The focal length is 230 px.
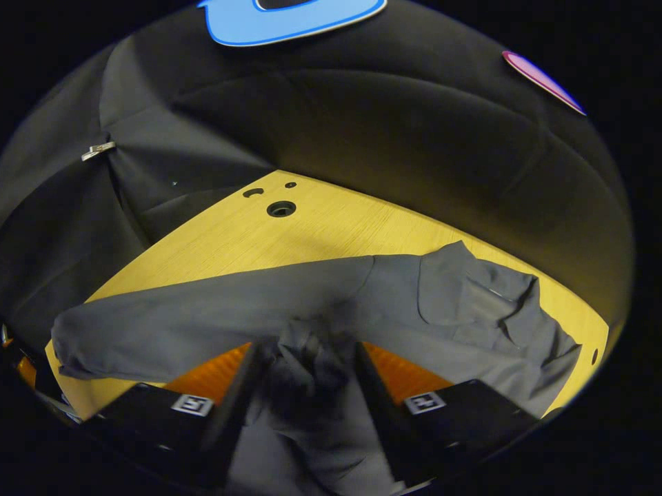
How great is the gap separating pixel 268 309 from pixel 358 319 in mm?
100

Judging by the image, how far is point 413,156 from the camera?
0.942 ft

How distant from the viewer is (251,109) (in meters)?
0.311

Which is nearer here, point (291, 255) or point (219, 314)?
point (219, 314)

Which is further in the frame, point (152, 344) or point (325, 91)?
point (325, 91)

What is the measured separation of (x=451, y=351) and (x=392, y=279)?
12.4 cm

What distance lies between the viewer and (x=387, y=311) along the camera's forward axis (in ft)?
0.770

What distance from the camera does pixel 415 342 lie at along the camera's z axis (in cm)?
20.3

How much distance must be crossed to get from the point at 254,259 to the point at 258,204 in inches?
6.40

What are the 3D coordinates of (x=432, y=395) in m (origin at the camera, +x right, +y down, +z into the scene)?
(0.045, 0.068, 0.065)

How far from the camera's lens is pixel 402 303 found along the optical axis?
0.242 m

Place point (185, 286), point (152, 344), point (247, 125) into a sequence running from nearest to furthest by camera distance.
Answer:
point (152, 344) < point (185, 286) < point (247, 125)

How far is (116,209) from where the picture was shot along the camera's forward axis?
51.6 cm

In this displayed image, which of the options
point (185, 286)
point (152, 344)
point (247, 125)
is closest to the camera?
point (152, 344)

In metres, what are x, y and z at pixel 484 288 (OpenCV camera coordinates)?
(0.219, 0.061, 0.252)

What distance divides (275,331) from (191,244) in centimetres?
22.5

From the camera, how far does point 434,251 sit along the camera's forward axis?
32.4 cm

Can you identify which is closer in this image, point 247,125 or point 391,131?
point 391,131

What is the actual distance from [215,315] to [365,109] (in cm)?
35.8

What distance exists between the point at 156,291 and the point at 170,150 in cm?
47.1

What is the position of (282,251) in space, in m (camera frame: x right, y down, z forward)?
(-0.069, 0.005, 0.307)

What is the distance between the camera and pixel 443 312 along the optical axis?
0.229m

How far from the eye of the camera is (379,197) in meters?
0.424
